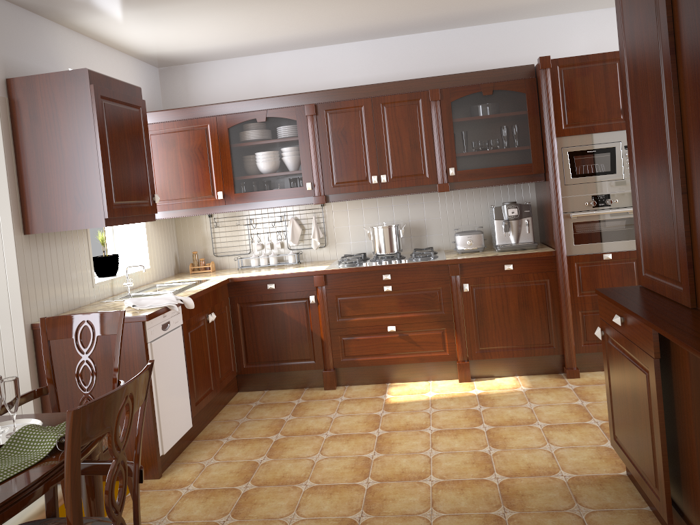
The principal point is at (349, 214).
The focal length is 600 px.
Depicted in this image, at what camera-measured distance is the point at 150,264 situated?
431 centimetres

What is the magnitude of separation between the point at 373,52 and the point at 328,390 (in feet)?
8.11

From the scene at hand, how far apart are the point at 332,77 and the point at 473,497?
3.13 metres

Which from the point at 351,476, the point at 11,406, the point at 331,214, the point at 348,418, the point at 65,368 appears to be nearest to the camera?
the point at 11,406

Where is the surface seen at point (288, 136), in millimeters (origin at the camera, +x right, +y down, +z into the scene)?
(-430, -541, 4202)

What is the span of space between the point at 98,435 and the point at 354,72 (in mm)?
3733

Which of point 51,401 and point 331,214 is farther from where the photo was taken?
point 331,214

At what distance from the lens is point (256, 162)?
4.24m

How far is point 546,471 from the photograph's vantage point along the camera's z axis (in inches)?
104

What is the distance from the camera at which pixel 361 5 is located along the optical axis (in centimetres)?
371

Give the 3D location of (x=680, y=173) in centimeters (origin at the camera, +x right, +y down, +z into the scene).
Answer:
(110, -14, 200)

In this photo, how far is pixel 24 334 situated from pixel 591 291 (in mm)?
3273

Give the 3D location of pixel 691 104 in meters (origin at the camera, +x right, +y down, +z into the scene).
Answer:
(1.08, -0.35, 1.92)

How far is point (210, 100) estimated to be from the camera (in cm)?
474

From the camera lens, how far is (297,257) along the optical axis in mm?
4553

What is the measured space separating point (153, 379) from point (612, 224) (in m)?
2.87

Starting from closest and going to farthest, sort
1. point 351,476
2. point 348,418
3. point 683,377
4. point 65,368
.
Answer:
point 683,377, point 351,476, point 65,368, point 348,418

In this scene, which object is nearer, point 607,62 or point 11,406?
point 11,406

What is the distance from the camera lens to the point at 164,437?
3.02m

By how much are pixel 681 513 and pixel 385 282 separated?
2275 mm

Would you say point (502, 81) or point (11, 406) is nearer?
point (11, 406)

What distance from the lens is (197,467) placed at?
305cm

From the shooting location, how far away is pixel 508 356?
3949mm
